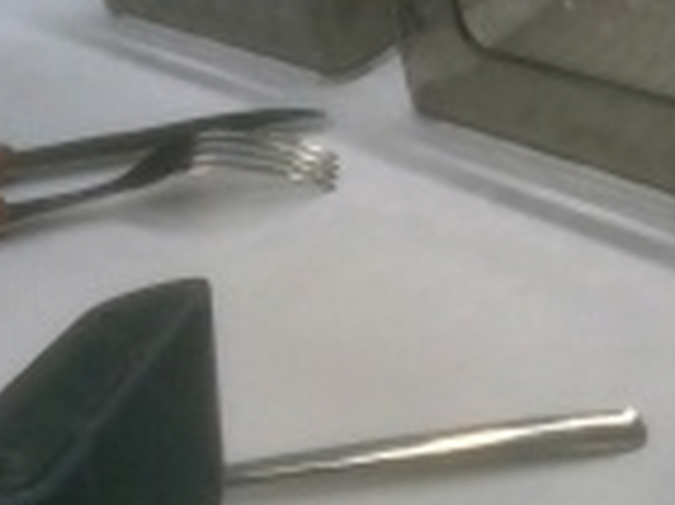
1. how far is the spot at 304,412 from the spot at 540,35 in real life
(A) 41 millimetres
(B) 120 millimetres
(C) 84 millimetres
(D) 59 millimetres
B
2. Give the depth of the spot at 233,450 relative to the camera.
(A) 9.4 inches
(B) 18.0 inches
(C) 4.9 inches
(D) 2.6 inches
A
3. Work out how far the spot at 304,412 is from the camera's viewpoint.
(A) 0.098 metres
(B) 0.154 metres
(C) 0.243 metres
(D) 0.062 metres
C
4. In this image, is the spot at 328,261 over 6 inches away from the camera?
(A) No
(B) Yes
B
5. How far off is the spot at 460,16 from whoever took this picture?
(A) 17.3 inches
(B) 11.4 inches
B
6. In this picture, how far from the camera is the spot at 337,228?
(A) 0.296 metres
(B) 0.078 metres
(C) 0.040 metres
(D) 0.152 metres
A
